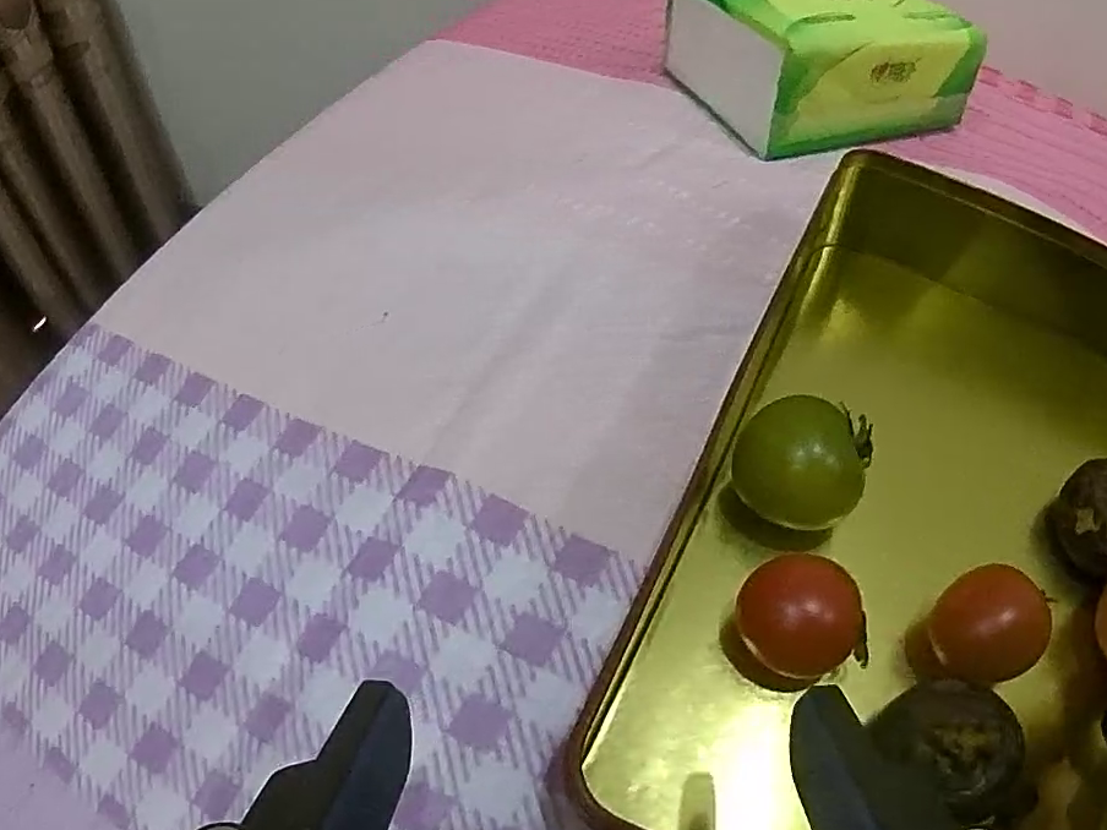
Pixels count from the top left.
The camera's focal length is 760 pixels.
Q1. When packing a bag, which of the red tomato near <800, 610> or the green tissue pack is the bulkier item to fit in?
A1. the green tissue pack

Q2. A person stands in front of the camera, facing it. Which of their hands, right or left, is nearer to the gold metal tray near <1004, 350>?
A2. left

Q3. When packing a bag, which of the green tissue pack or the red tomato near <800, 610> is the less bulky item to fit in?
A3. the red tomato

